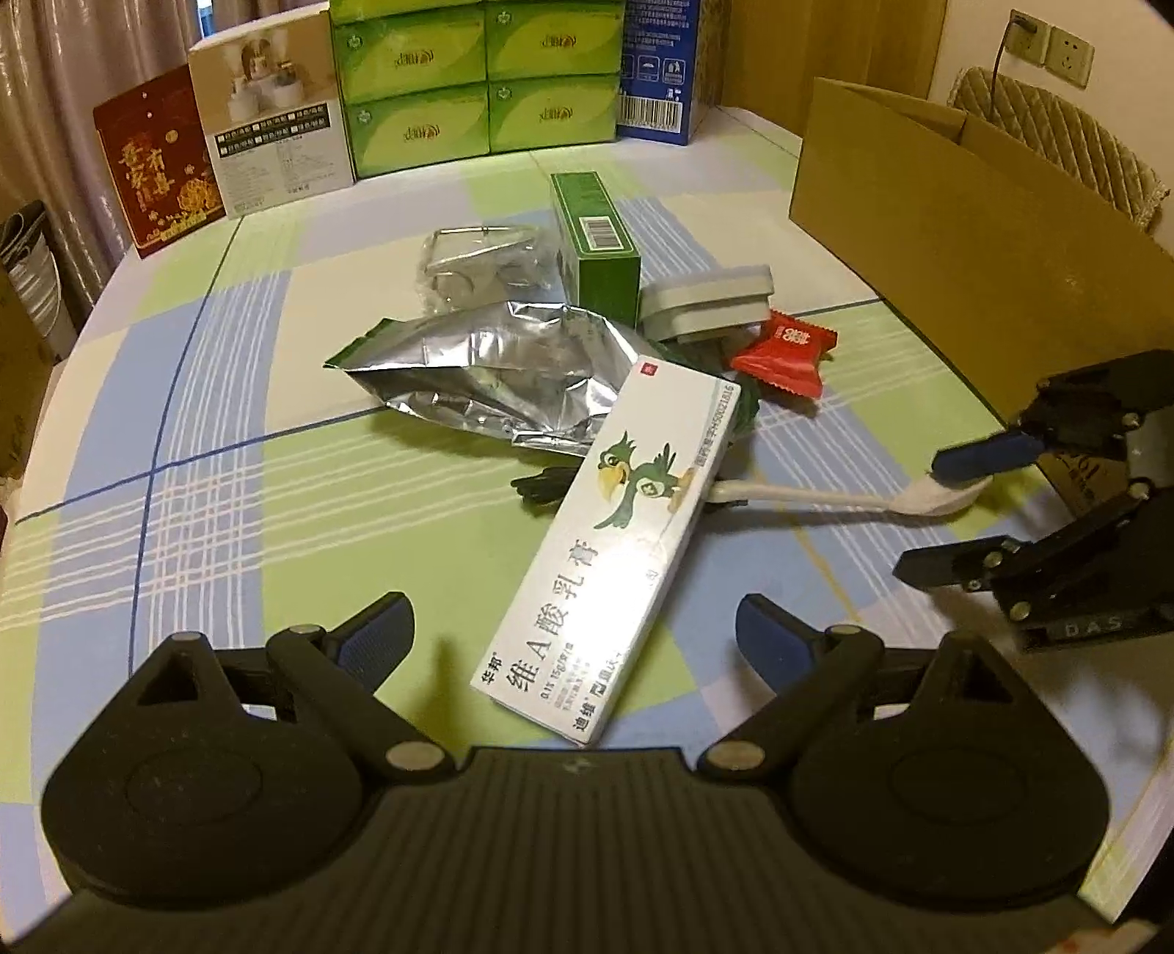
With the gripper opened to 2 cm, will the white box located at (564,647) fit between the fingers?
no
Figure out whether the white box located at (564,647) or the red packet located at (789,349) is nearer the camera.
the white box
